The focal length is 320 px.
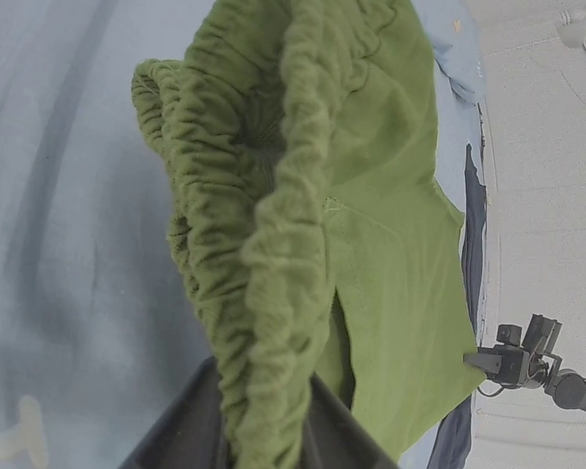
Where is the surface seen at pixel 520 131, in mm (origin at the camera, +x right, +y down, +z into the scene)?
(764, -314, 898)

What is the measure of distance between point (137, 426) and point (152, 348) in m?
0.032

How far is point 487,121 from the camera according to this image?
97.5 centimetres

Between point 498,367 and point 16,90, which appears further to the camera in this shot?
point 498,367

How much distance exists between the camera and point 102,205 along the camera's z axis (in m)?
0.096

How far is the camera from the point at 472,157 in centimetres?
76.2

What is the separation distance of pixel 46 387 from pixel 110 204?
0.214 ft

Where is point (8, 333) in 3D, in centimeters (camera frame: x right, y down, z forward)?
(-8.1, 3.2, 6.9)

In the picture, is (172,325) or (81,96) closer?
(81,96)

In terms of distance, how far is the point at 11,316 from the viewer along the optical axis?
70 millimetres

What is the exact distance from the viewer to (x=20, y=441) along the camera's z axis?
68 mm

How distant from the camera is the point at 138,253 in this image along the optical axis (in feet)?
0.352

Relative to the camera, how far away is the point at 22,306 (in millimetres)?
73

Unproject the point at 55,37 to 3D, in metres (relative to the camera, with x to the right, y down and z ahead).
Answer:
(-0.080, -0.066, 0.076)

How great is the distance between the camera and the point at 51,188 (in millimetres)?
81

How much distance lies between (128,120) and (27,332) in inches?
3.18

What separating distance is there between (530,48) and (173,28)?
1.326 meters

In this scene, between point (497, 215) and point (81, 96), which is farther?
point (497, 215)

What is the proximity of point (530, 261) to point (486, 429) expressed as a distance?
19.87 inches

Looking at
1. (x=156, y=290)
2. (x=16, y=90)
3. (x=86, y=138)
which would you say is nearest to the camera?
(x=16, y=90)

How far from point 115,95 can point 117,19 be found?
33mm

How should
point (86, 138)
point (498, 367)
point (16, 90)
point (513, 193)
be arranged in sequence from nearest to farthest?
point (16, 90)
point (86, 138)
point (498, 367)
point (513, 193)

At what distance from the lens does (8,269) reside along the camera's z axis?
0.229ft
